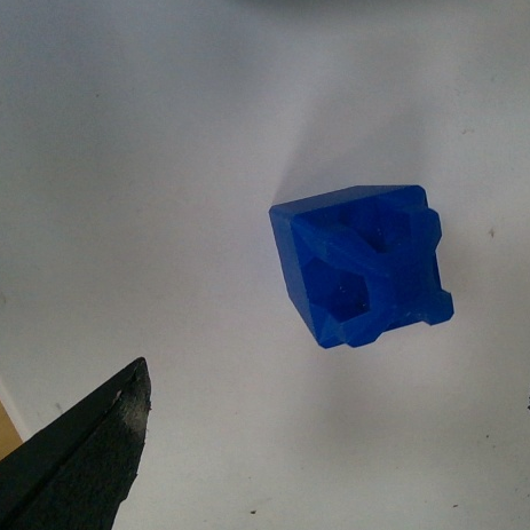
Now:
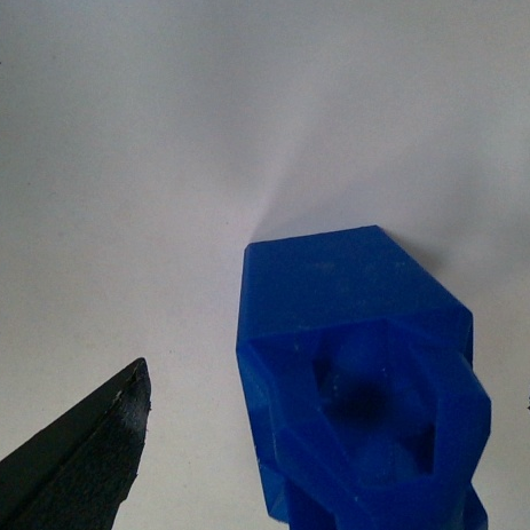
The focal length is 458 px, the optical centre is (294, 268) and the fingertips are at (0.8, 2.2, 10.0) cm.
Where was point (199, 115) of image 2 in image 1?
[230, 118]
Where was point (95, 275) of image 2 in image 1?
[162, 239]
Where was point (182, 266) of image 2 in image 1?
[224, 226]
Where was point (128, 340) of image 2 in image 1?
[188, 289]
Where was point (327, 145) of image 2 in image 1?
[319, 132]
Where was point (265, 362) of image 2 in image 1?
[308, 223]
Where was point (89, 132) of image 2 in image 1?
[156, 135]
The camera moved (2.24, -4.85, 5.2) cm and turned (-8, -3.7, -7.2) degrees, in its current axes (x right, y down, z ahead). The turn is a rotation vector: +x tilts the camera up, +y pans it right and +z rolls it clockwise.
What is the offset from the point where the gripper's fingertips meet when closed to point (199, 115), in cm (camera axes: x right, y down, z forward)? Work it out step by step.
Match in image 1: (230, 118)
Lens distortion: small
Without the rotation = (230, 118) rotated by (8, 3.7, 7.2) degrees = (281, 39)
Parallax in x = 281 - 199 = 82 px
Pixels from centre = 281 - 294 = -13 px
Depth = (focal length * move right - pixels from centre * move ahead) / parallax = (458 * 2.24 - (-13) * 5.2) / 82 = (1025.92 - (-67.6)) / 82 = 1093.52 / 82 = 13.3 cm
Right of the camera = (x - centre x) * depth / focal length = (199 - 294) * 13.3 / 458 = -2.8 cm
Down from the camera = (y - centre y) * depth / focal length = (115 - 268) * 13.3 / 458 = -4.4 cm
From the fingertips = (right, down, depth) - fingertips = (-2.8, -4.4, 13.3) - (0.8, 2.2, 10.0) = (-3.6, -6.6, 3.3) cm
Between the fingers? no
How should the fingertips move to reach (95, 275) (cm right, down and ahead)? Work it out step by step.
Match in image 1: (162, 239)
Lens distortion: small
Without the rotation = (162, 239) rotated by (8, 3.7, 7.2) degrees = (200, 160)
Parallax in y = 160 - 275 = -115 px
Pixels from centre = 160 - 268 = -108 px
Depth = (focal length * move down - pixels from centre * move ahead) / parallax = (458 * (-4.85) - (-108) * 5.2) / (-115) = (-2221.3 - (-561.6)) / (-115) = -1659.7 / (-115) = 14.4 cm
Right of the camera = (x - centre x) * depth / focal length = (95 - 294) * 14.4 / 458 = -6.3 cm
Down from the camera = (y - centre y) * depth / focal length = (275 - 268) * 14.4 / 458 = 0.2 cm
From the fingertips = (right, down, depth) - fingertips = (-6.3, 0.2, 14.4) - (0.8, 2.2, 10.0) = (-7.1, -2.0, 4.4) cm
Between the fingers? no
